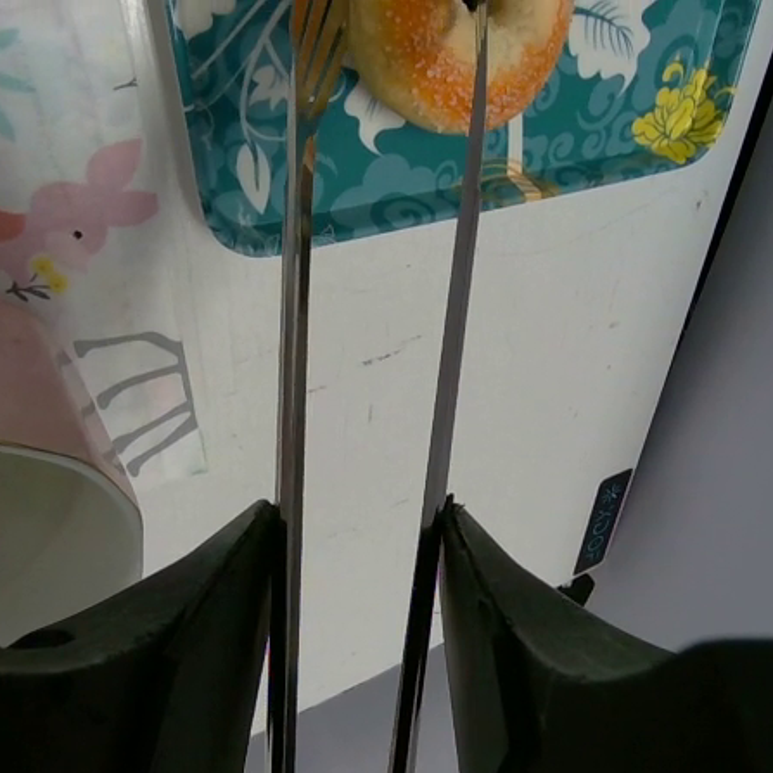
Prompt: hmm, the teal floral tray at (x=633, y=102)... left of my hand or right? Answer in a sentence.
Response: To grasp the teal floral tray at (x=633, y=102), the jaws have to slide right.

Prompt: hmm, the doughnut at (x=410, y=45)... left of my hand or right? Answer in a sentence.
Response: To grasp the doughnut at (x=410, y=45), the jaws have to slide right.

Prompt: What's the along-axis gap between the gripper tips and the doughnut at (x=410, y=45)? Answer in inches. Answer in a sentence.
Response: The remaining forward travel before the fingers are even with the doughnut at (x=410, y=45) is 5.8 inches.

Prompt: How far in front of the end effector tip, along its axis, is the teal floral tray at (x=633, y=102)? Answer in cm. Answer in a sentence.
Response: Ignoring sideways offset, the teal floral tray at (x=633, y=102) is ahead of the fingertips along the gripper's axis by 23.3 centimetres.

